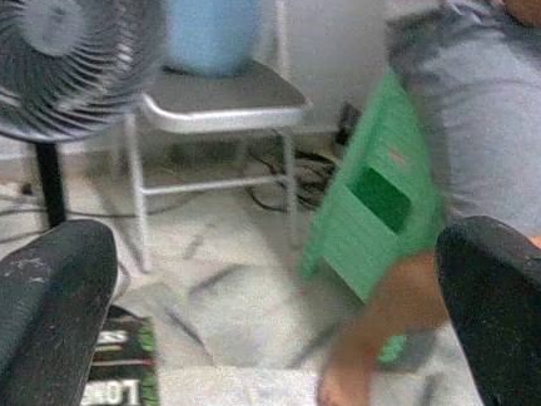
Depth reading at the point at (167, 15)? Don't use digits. Five hundred sixty-eight millimetres.
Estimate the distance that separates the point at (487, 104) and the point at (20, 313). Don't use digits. Seven hundred twenty-nine millimetres.
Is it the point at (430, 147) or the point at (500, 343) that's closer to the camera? The point at (500, 343).
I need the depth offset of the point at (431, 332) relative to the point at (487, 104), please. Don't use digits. Four hundred thirty-four millimetres.
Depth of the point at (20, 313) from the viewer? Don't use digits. Sixty-one millimetres.
